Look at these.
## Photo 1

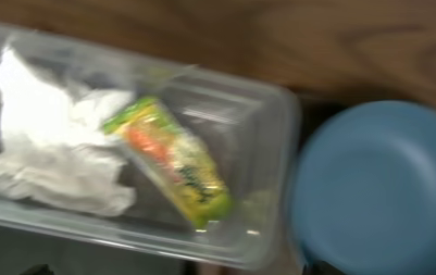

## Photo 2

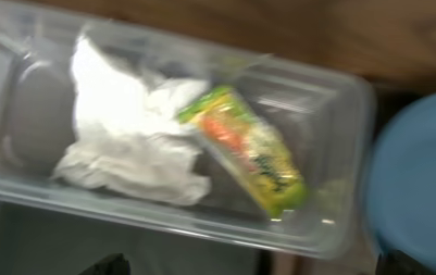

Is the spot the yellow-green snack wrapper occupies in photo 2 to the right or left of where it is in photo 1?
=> right
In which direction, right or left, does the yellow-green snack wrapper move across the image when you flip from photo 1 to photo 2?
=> right
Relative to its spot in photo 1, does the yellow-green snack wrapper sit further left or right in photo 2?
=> right
